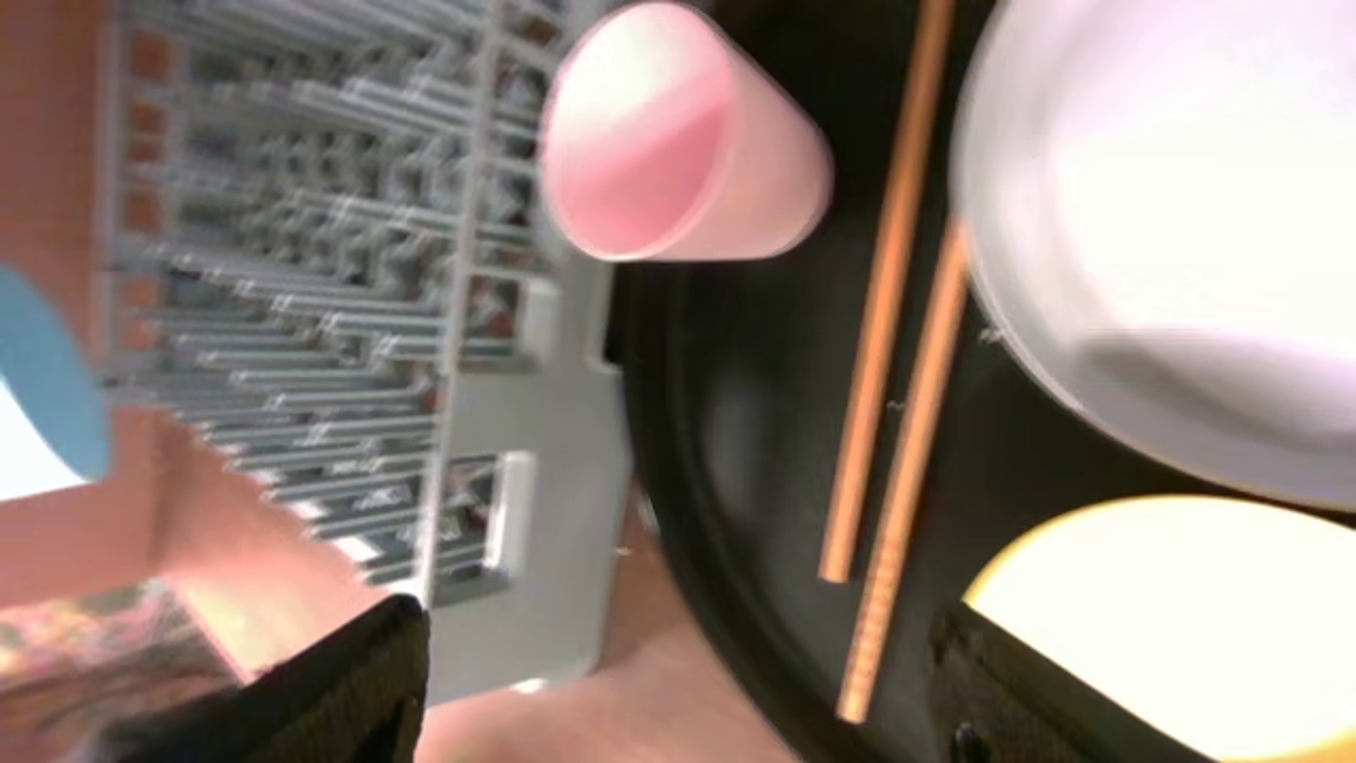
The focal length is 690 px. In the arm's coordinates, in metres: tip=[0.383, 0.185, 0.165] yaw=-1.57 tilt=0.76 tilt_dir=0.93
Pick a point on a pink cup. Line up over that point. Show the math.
Pink cup: at (685, 151)
Where the gripper would land: (983, 484)
Gap right in the image ≈ -0.089 m
Gap up in the image ≈ 0.116 m
Image right, in the arm's axes = (cos(yaw), sin(yaw)) = (cos(-1.57), sin(-1.57)) = (0.001, -1.000)
Image up, in the arm's axes = (-sin(yaw), cos(yaw)) = (1.000, 0.001)
Move = gap right · image right + gap up · image up = -0.089 · (0.001, -1.000) + 0.116 · (1.000, 0.001) = (0.116, 0.089) m
Goal = tip + move = (0.383, 0.185) + (0.116, 0.089) = (0.499, 0.274) m
Length of the move = √(0.116² + 0.089²) = 0.146 m
Lined up already (within 0.02 m)? 0.146 ≥ 0.02, so no
